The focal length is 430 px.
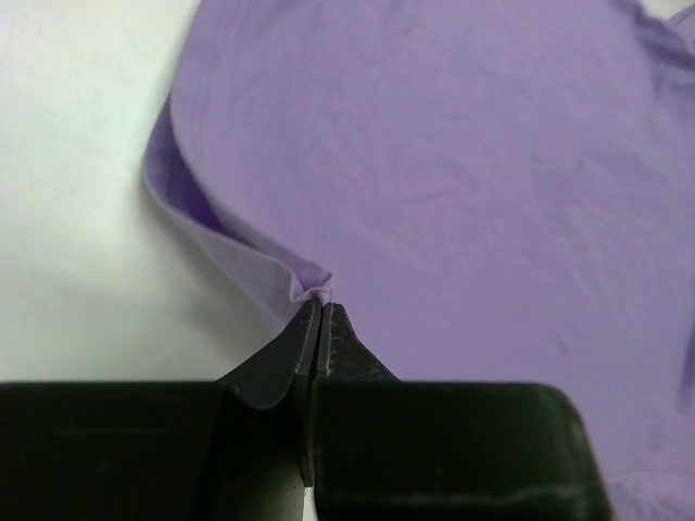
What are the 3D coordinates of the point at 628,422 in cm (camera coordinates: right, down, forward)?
(25.6, 14.0, 37.3)

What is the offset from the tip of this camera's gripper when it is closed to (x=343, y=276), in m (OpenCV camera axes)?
(0.008, -0.010, 0.111)

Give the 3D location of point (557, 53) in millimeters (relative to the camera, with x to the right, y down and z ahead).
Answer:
(191, -184, 368)

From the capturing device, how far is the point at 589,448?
3.1 cm

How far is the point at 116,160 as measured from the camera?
0.703ft

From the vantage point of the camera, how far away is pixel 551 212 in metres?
0.361

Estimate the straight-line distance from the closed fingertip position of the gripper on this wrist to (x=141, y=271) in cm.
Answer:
11.9

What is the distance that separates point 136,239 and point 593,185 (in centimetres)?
37.9

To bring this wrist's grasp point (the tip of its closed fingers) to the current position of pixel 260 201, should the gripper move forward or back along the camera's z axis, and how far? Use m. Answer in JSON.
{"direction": "forward", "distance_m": 0.089}

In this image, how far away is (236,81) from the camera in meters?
0.228

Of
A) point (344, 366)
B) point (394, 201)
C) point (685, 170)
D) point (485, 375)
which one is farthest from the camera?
point (685, 170)

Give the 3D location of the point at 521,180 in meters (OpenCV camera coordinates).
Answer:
(0.149, -0.069, 0.346)

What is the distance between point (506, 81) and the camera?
337 millimetres

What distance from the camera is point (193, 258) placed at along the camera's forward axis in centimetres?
23.0

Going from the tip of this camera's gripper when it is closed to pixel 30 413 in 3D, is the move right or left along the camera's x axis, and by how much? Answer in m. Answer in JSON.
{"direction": "left", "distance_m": 0.018}

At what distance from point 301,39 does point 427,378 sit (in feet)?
0.759

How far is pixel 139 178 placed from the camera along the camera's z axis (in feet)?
0.718

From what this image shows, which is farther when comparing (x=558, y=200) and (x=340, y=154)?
(x=558, y=200)

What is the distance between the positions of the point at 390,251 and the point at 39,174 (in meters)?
0.196

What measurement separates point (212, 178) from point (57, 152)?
0.239 ft

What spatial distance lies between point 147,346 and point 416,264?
0.573 feet

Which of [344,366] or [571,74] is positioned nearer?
[344,366]

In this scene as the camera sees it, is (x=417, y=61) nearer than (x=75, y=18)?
No

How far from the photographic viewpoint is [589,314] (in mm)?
367

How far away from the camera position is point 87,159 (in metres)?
0.208

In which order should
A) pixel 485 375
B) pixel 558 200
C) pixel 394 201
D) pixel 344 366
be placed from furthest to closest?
pixel 558 200 → pixel 485 375 → pixel 394 201 → pixel 344 366

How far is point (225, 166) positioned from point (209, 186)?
0.016 meters
